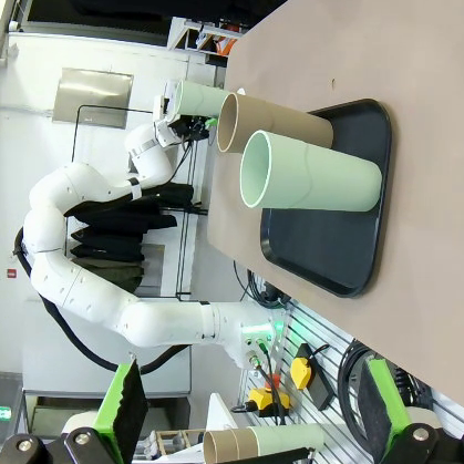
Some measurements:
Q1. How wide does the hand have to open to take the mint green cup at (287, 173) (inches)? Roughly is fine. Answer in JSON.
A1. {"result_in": 3}

